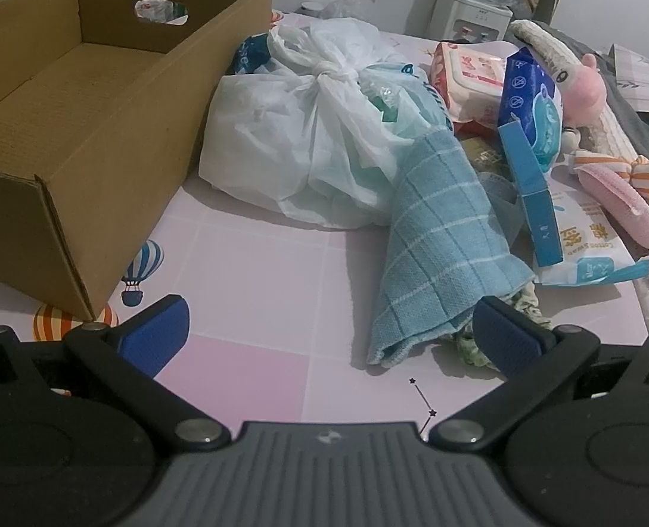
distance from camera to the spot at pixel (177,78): 0.283 meters
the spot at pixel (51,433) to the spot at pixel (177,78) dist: 0.285 meters
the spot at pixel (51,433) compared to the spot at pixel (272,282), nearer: the spot at pixel (51,433)
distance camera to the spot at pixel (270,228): 0.344 meters
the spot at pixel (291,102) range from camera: 0.311 meters
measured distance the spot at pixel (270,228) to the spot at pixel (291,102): 0.099 meters
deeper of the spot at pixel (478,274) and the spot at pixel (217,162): the spot at pixel (217,162)
